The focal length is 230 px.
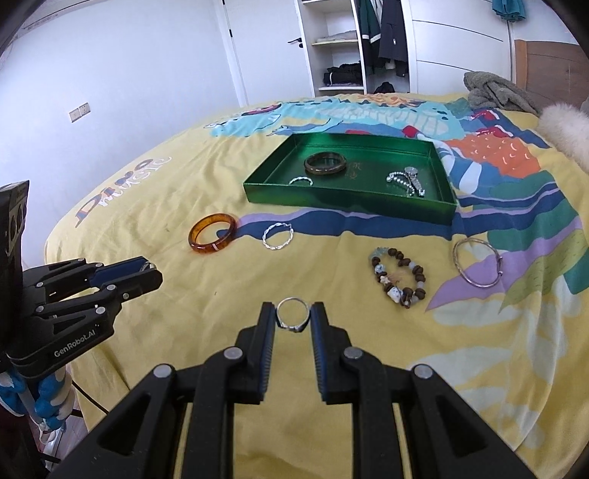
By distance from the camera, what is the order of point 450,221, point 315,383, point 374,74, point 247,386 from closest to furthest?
point 247,386 < point 315,383 < point 450,221 < point 374,74

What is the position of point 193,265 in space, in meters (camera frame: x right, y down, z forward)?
(-0.133, 0.033, 0.286)

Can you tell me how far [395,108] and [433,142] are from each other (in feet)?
1.325

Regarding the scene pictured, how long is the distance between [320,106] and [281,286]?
79.9cm

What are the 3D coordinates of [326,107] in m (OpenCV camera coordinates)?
(0.120, -0.494, 0.769)

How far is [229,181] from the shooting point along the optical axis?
16.83 inches

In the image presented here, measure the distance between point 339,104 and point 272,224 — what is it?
732 millimetres

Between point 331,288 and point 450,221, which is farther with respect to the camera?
point 450,221

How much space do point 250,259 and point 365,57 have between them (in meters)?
1.659

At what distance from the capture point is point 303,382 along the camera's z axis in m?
0.160

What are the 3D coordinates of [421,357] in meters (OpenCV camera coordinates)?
(0.102, 0.094, 0.150)

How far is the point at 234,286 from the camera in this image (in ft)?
0.816

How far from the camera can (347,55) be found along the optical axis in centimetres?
150.9

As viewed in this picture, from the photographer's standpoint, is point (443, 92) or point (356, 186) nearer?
point (356, 186)

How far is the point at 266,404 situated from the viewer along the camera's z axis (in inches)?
5.92

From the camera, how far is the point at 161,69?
138.5cm

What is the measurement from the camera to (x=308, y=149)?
47.0cm

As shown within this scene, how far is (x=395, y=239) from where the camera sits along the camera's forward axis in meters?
0.254

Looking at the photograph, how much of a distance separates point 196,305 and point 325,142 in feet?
1.305

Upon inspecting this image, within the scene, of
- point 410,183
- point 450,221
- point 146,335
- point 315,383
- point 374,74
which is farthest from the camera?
point 374,74

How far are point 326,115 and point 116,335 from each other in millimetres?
756

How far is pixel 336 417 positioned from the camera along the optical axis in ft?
0.437

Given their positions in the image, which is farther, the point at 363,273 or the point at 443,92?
the point at 443,92
